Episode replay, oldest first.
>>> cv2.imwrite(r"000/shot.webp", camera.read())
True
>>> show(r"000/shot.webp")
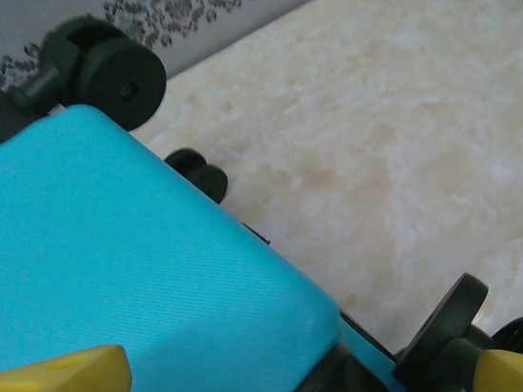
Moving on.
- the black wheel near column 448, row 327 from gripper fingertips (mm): 83
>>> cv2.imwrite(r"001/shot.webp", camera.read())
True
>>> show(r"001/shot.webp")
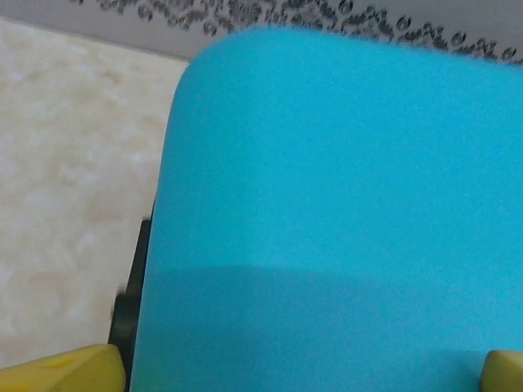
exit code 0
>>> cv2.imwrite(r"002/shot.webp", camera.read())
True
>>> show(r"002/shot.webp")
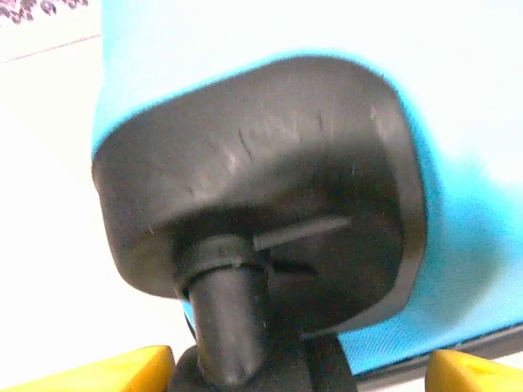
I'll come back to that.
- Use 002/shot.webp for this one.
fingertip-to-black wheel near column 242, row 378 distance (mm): 28
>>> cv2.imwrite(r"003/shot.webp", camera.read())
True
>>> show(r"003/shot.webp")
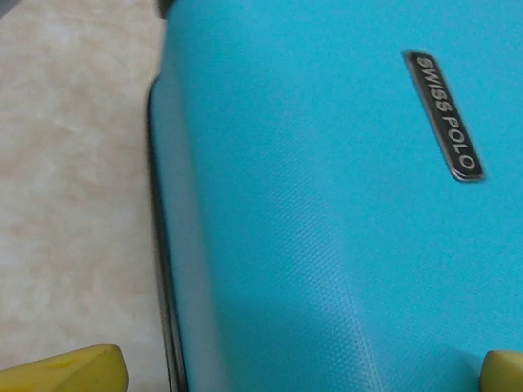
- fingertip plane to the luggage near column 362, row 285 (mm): 14
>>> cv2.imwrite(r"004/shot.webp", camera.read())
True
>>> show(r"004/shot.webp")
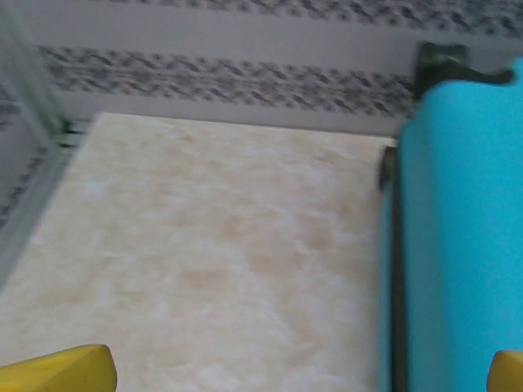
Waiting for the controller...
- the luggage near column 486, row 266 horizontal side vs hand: right
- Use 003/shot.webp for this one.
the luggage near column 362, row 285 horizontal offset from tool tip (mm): right by 16
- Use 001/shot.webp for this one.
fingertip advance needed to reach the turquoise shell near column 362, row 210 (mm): 32
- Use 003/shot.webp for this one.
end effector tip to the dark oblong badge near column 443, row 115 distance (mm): 105
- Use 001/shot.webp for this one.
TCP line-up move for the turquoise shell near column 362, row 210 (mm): right by 18, up by 29
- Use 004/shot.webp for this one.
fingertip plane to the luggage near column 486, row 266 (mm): 124
